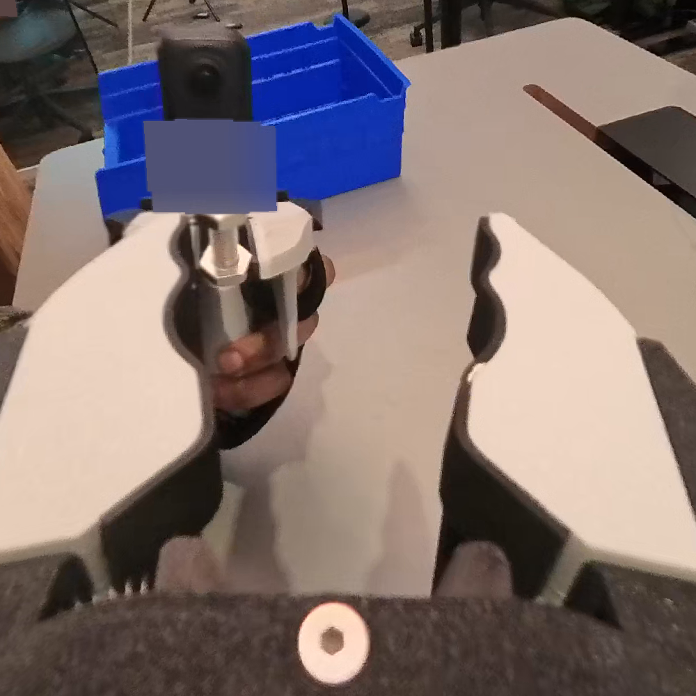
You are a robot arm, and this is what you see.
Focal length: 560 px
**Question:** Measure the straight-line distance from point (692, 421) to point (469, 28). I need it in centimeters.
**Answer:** I'd say 286.6 cm.

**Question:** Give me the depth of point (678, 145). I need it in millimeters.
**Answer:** 527 mm.

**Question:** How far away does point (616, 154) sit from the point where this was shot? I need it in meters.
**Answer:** Its depth is about 0.552 m.

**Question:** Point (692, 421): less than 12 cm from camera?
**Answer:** yep

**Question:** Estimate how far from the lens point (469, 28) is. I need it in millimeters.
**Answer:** Approximately 2439 mm.

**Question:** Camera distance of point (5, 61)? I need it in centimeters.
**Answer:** Maybe 185.7 cm.

